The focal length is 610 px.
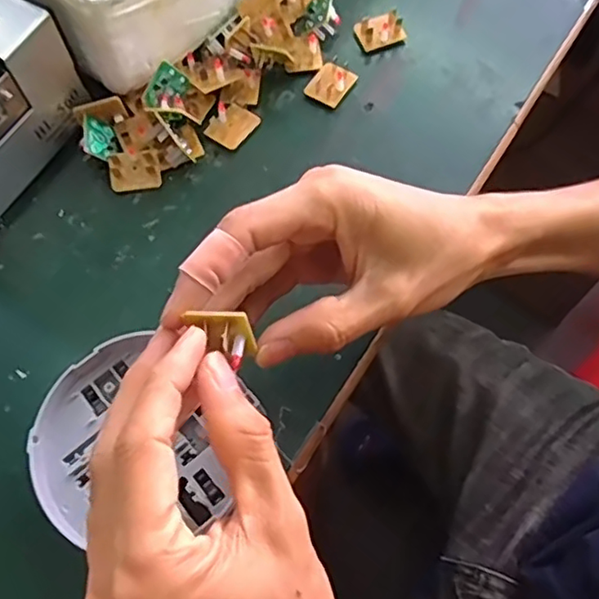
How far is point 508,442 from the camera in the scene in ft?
1.631

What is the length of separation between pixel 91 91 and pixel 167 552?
31.0cm

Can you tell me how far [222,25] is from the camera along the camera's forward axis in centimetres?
40.8

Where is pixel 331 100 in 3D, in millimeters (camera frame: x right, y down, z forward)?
(21, -127, 394)

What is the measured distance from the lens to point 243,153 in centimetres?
38.4

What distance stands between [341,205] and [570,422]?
1.175 feet

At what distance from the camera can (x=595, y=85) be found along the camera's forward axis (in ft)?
2.579

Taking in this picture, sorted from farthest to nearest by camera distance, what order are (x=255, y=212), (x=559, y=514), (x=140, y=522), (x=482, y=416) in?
(x=482, y=416) → (x=559, y=514) → (x=255, y=212) → (x=140, y=522)

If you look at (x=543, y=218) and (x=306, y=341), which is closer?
(x=306, y=341)

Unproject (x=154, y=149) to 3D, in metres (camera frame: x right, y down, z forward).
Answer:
(-0.089, -0.091, 0.378)

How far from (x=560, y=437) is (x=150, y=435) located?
1.323 feet

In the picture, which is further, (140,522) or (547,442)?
(547,442)

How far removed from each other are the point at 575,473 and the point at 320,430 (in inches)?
10.75

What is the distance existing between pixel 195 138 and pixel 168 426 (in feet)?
0.775

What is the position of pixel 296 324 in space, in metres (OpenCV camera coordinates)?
(-0.001, 0.010, 0.239)

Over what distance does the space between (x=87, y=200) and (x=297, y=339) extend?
0.658 feet

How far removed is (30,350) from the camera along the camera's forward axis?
0.336 meters

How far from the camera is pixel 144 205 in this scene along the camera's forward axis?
37.1 centimetres

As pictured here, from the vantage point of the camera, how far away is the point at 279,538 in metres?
0.198

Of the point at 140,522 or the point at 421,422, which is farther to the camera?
the point at 421,422

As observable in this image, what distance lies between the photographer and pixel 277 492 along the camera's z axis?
0.669ft

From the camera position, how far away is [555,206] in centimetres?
28.6

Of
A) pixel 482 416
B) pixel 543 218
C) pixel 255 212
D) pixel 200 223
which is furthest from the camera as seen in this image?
pixel 482 416
